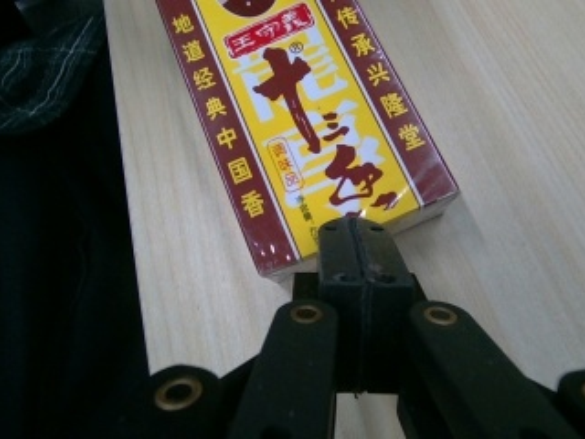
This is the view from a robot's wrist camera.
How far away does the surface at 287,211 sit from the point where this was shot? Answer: The distance from the camera to the surface at 287,211 is 110 mm.
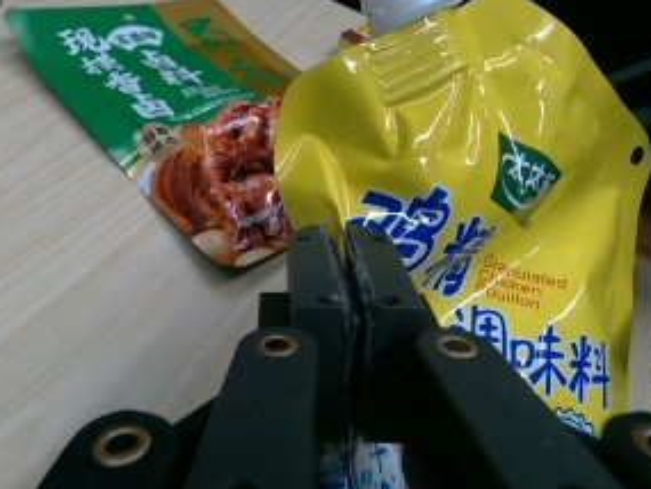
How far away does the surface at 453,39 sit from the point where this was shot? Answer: The distance from the camera to the surface at 453,39 is 117 mm.
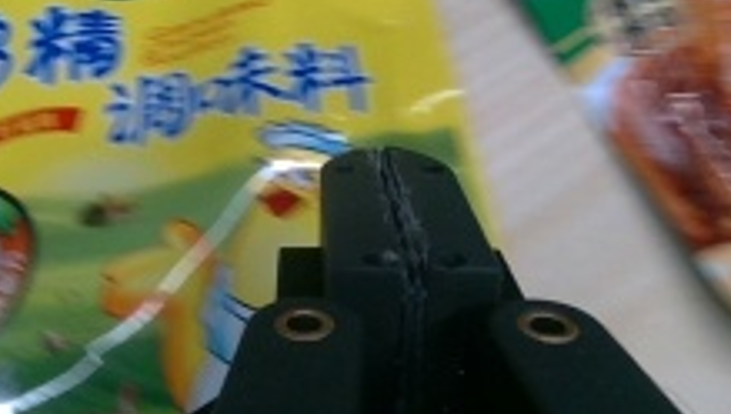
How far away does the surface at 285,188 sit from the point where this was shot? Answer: The distance from the camera to the surface at 285,188 is 148 mm.
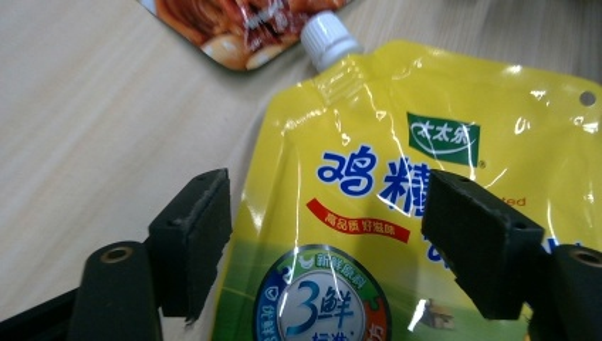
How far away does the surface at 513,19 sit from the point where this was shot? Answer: The distance from the camera to the surface at 513,19 is 176 mm.
